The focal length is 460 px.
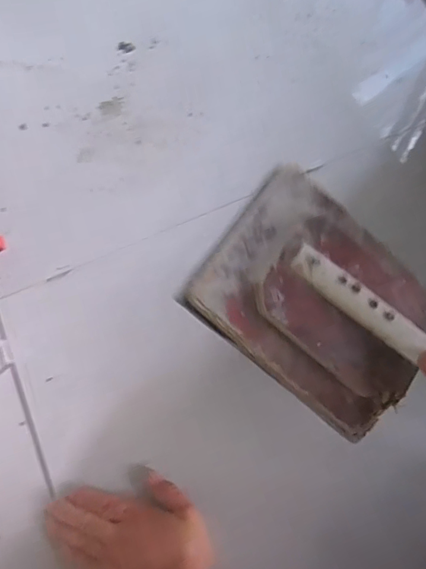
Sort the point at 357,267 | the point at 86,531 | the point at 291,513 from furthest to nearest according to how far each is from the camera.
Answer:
the point at 291,513
the point at 86,531
the point at 357,267

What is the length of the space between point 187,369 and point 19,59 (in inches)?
21.37

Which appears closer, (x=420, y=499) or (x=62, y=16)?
(x=420, y=499)

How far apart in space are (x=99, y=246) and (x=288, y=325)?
1.120ft

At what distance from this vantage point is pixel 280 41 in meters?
0.732

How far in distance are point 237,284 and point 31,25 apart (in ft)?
2.084

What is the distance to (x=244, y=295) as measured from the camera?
1.276 ft

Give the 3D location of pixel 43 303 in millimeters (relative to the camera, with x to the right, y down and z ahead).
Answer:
(-213, 24, 600)

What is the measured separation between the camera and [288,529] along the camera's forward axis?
1.809ft

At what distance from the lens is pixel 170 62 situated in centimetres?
70.3

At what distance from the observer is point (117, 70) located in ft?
2.328

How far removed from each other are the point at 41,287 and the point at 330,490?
43.7 cm

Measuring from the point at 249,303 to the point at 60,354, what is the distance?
0.987 ft

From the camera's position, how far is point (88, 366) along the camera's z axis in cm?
59.3

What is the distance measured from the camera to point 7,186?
656 mm

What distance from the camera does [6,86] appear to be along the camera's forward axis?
70.8 centimetres

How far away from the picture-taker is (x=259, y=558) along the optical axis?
1.781 ft

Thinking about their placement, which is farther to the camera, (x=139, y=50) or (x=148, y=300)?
(x=139, y=50)

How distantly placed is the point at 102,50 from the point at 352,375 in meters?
0.627

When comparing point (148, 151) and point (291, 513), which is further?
point (148, 151)

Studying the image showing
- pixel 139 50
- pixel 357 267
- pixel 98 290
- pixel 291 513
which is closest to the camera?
pixel 357 267

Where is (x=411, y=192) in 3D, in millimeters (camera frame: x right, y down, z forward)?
(519, -242, 1179)

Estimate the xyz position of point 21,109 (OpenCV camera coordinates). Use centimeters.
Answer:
(-28.0, -25.6, 69.1)
